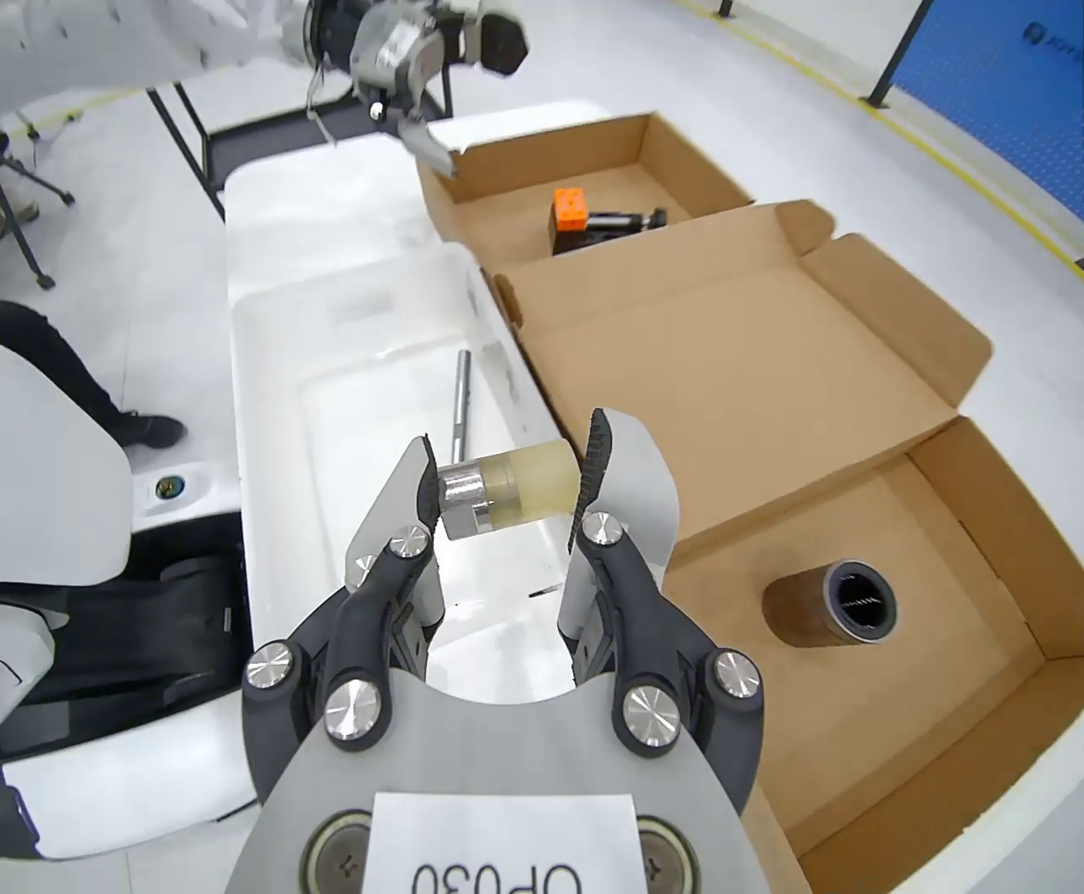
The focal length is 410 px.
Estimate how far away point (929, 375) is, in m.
0.315
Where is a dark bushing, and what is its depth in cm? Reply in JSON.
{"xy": [834, 599], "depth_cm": 23.8}
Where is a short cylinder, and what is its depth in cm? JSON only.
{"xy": [507, 498], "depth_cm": 12.0}
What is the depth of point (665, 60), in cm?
213.9
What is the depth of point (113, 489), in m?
0.352
